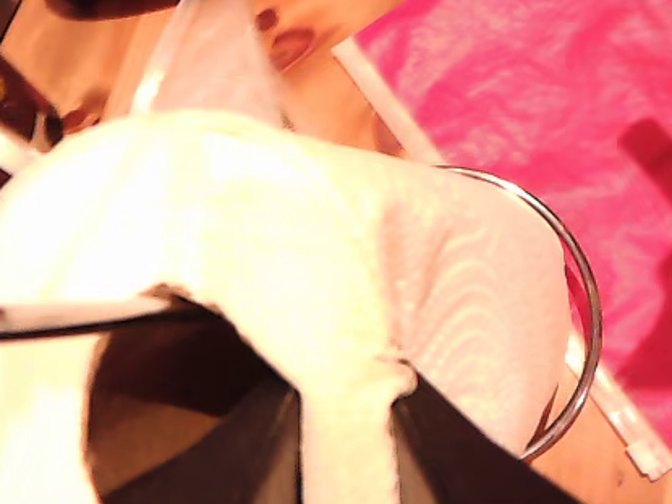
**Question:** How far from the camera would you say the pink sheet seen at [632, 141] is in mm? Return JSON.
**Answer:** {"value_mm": 345}

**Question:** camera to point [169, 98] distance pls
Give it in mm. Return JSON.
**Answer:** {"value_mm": 415}

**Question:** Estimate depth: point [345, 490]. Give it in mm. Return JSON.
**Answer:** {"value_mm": 100}

